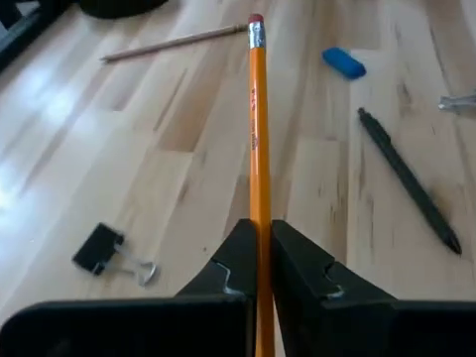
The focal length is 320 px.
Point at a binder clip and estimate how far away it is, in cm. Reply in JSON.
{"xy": [104, 242], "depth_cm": 23.2}
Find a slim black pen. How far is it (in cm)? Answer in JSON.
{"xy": [434, 218], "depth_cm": 22.6}
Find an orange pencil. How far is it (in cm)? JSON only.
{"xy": [258, 124], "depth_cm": 11.7}
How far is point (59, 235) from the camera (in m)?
0.250
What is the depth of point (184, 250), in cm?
23.5
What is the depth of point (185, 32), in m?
0.414
